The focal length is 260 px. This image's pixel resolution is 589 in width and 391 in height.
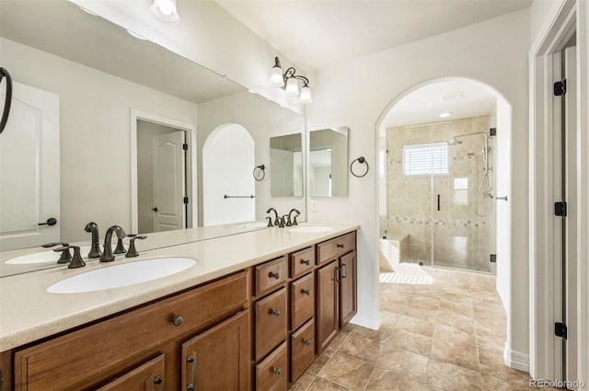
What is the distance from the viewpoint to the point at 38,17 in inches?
40.4

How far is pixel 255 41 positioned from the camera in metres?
2.08

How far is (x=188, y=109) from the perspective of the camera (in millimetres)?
1607

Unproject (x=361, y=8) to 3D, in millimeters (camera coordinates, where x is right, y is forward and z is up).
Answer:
(453, 1797, 1268)

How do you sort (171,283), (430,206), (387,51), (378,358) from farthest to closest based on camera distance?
(430,206) > (387,51) > (378,358) > (171,283)

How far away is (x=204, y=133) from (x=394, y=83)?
1652 millimetres

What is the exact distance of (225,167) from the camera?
6.27 feet

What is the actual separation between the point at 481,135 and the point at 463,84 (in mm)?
1655

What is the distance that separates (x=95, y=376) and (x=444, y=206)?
4.85 meters

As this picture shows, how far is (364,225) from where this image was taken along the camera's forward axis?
2.41 metres

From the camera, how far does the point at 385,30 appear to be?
205cm

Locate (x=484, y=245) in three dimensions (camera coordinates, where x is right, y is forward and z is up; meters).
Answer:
(2.95, 4.11, -0.77)

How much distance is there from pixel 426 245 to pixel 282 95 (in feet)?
12.1

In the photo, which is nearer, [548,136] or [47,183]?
[47,183]

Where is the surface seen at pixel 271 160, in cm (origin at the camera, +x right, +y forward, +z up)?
(-20, 240, 32)

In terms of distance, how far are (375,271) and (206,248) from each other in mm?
1561

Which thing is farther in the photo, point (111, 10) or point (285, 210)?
point (285, 210)

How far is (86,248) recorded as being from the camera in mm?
1181

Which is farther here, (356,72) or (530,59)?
(356,72)

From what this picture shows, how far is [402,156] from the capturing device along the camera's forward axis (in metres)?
4.75

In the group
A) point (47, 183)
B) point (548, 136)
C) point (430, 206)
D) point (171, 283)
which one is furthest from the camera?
point (430, 206)

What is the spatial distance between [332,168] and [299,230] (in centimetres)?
73

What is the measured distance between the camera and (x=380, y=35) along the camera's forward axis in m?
2.11
